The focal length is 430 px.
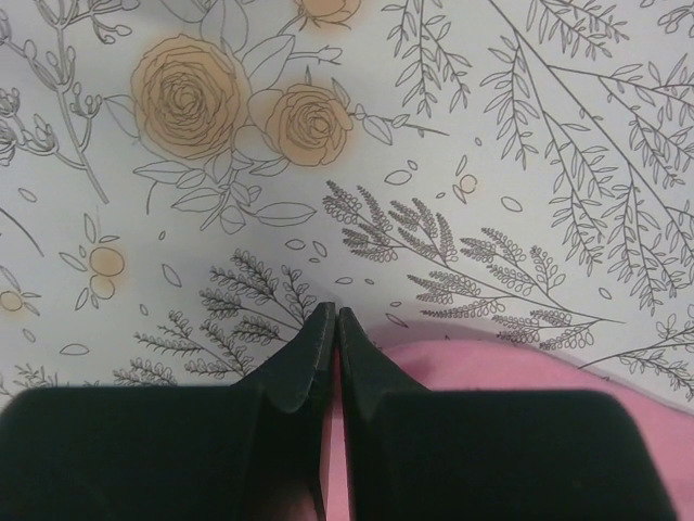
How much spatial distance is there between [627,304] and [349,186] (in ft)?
0.35

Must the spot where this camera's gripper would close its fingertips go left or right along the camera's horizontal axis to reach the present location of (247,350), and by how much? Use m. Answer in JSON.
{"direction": "left", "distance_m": 0.033}

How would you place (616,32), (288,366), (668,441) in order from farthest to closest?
(668,441)
(616,32)
(288,366)

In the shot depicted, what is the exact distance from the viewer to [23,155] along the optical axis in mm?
146

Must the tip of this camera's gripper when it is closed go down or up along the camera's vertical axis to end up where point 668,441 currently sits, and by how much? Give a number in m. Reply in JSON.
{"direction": "down", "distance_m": 0.049}

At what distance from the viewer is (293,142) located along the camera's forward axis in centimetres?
14.1

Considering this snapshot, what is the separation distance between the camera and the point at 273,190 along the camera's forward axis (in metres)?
0.14

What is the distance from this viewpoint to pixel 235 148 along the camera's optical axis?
5.62 inches

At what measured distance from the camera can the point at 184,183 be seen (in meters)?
0.15

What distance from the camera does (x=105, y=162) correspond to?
0.477 ft

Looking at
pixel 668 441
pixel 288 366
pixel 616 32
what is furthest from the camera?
pixel 668 441

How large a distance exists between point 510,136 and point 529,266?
4.5cm

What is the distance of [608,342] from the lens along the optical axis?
152 millimetres

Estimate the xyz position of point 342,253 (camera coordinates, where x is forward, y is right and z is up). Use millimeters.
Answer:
(149, 1, 4)

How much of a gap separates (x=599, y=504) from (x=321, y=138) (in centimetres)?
12.9

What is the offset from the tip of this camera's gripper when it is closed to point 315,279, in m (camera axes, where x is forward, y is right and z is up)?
(0.002, -0.007, 0.013)

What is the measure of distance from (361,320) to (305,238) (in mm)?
36

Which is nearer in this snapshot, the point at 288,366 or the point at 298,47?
the point at 288,366

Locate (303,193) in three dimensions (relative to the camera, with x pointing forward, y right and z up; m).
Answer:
(0.145, -0.012, 0.024)

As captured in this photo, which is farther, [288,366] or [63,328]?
[63,328]

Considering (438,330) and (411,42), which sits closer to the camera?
(411,42)

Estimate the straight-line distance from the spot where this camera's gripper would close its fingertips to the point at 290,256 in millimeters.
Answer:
26

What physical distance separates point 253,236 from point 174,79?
0.06 metres

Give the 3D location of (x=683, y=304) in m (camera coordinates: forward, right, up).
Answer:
(0.148, 0.122, -0.014)

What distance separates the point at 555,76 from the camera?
134 mm

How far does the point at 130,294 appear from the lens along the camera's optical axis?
156mm

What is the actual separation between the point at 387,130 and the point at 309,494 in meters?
0.11
